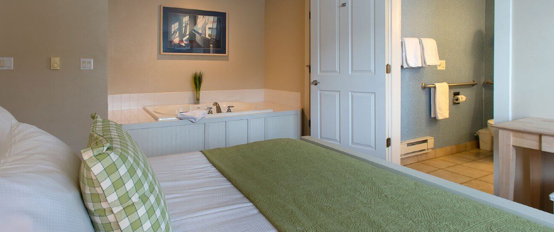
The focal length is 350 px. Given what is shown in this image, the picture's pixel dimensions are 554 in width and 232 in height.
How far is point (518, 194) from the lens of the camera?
2.25 meters

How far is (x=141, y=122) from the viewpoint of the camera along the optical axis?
10.6 ft

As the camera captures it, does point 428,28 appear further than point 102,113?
Yes

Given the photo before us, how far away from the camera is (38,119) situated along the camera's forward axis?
281 centimetres

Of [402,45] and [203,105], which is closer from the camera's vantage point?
[402,45]

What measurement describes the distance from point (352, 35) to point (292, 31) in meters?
1.14

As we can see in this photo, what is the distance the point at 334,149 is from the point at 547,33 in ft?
4.67

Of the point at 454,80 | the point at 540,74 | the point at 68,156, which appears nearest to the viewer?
the point at 68,156

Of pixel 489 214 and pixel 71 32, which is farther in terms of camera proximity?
pixel 71 32

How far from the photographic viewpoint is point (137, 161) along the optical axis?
37.8 inches

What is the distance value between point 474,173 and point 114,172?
11.9ft

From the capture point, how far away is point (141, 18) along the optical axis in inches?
160

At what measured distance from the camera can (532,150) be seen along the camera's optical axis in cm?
217

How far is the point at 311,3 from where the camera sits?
375cm

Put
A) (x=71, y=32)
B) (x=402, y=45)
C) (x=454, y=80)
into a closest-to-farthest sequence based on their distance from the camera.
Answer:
1. (x=71, y=32)
2. (x=402, y=45)
3. (x=454, y=80)

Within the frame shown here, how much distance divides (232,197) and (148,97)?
128 inches

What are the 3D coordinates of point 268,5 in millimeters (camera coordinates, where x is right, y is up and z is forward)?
(-114, 1536, 4805)

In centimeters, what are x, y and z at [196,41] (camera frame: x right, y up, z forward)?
(-104, 96, 444)

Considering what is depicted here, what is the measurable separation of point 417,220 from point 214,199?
725mm

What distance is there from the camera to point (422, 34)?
3.86 metres

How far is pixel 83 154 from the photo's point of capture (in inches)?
30.5

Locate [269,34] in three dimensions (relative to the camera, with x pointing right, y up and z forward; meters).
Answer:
(-0.11, 1.13, 4.84)

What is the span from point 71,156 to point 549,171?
2551mm
